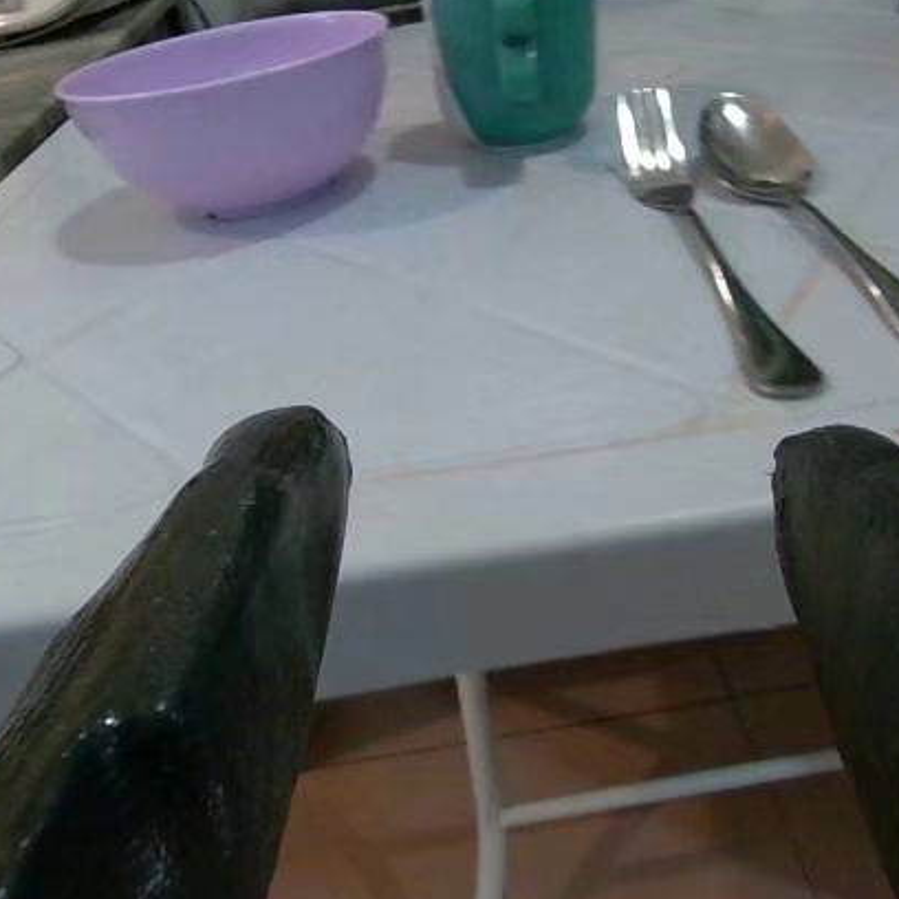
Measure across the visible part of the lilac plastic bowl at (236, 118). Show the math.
Physical size ≈ 12.0 cm
Opposite edges: (101, 150), (384, 85)
Apparent size = sqrt((384 - 101)^2 + (150 - 85)^2) = 290 px
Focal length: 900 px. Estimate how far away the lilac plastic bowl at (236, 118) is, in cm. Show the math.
Depth = focal length * physical size / apparent size = 900 * 12.0 / 290 = 37.2 cm
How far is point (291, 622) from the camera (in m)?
0.079
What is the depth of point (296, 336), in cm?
29.9
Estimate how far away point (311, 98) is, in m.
0.349
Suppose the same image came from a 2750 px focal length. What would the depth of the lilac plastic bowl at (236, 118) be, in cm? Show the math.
Depth = focal length * physical size / apparent size = 2750 * 12.0 / 290 = 113.8 cm
